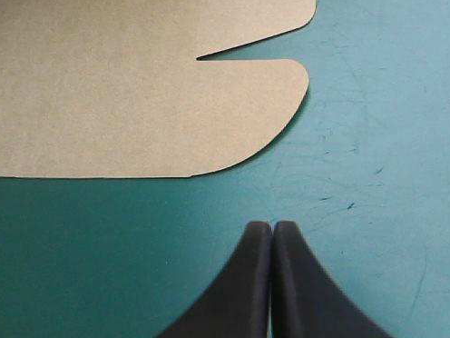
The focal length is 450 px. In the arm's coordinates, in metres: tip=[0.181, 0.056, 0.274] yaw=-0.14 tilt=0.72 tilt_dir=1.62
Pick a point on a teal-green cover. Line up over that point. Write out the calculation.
Teal-green cover: at (412, 120)
Spot straight below the gripper: (312, 279)
Error right in the image ≈ 0.075 m
Error up in the image ≈ 0.112 m
Image right, in the arm's axes = (cos(yaw), sin(yaw)) = (cos(-0.14), sin(-0.14)) = (0.990, -0.140)
Image up, in the arm's axes = (-sin(yaw), cos(yaw)) = (0.140, 0.990)
Move = error right × image right + error up × image up = 0.075 × (0.990, -0.140) + 0.112 × (0.140, 0.990) = (0.090, 0.100) m
Target = tip + move = (0.181, 0.056) + (0.090, 0.100) = (0.271, 0.156) m
Length of the move = √(0.090² + 0.100²) = 0.135 m
Lined up before the move (within 0.02 m)? 0.135 ≥ 0.02, so no
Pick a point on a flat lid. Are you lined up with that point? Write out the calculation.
Flat lid: at (113, 57)
Spot straight below the gripper: (312, 279)
Error right in the image ≈ -0.164 m
Error up in the image ≈ 0.178 m
Image right, in the arm's axes = (cos(yaw), sin(yaw)) = (cos(-0.14), sin(-0.14)) = (0.990, -0.140)
Image up, in the arm's axes = (-sin(yaw), cos(yaw)) = (0.140, 0.990)
Move = error right × image right + error up × image up = -0.164 × (0.990, -0.140) + 0.178 × (0.140, 0.990) = (-0.137, 0.199) m
Target = tip + move = (0.181, 0.056) + (-0.137, 0.199) = (0.044, 0.255) m
Length of the move = √((-0.137)² + 0.199²) = 0.242 m
Lined up (within 0.02 m)? 0.242 ≥ 0.02, so no
